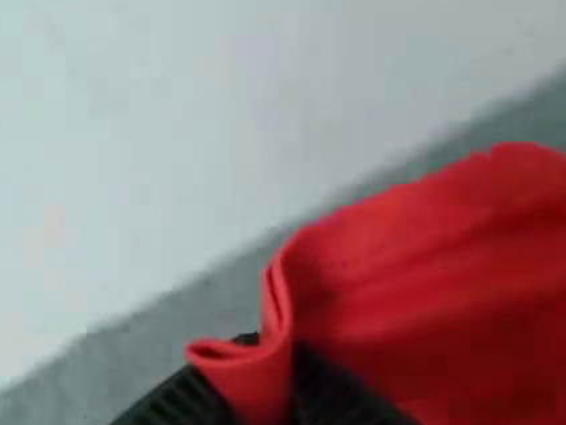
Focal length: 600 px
The camera is separated from pixel (263,413) by 119 mm.
The camera is separated from pixel (364,108) by 337 mm.
The actual distance between pixel (549,55) and pixel (263,413) is close to 296 mm.
From the lens, pixel (165,148) is about 314 mm away.
The 3D distance between pixel (36,279) and pixel (165,148) comes to 115 mm.
The z-distance from the camera to pixel (549,55) is 339 mm.
